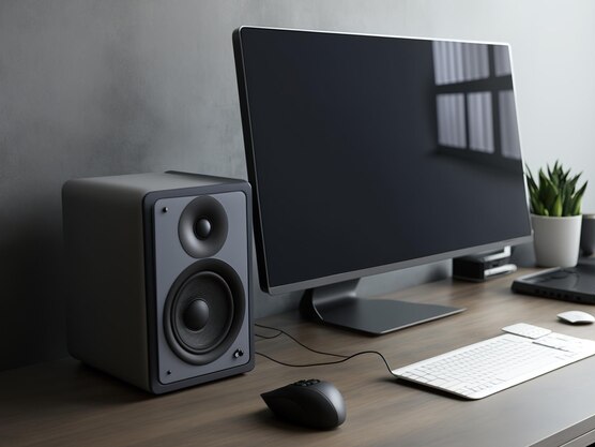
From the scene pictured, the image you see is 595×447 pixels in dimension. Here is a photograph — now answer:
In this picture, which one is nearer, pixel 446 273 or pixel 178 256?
pixel 178 256

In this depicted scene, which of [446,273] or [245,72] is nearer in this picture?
[245,72]

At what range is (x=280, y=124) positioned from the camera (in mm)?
1485

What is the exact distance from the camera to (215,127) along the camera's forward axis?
169 centimetres

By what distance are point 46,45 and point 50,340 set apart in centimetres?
51

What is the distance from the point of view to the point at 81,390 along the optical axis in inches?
52.7

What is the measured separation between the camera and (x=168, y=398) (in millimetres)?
1294

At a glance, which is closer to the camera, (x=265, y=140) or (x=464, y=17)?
(x=265, y=140)

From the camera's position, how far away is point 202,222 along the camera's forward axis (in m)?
1.30

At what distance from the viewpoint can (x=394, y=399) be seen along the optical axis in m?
1.28

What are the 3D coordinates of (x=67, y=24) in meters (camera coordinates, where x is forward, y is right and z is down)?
(1.46, -0.39, -0.34)

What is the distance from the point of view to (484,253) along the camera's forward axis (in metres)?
2.07

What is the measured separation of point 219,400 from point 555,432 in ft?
1.60

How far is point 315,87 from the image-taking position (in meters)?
1.54

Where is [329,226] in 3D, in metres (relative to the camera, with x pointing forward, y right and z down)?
(1.56, 0.06, 0.01)

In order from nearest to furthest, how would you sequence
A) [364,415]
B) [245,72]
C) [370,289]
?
[364,415] < [245,72] < [370,289]

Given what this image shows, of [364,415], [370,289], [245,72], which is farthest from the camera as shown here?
[370,289]

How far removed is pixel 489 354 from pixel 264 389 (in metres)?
0.40

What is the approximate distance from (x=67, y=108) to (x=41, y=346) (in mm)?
417

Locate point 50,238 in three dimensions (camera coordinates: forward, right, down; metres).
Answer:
(1.49, -0.43, 0.03)

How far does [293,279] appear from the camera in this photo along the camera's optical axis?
4.91 ft

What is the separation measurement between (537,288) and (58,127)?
1.08 m

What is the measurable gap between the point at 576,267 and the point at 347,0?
2.81 ft
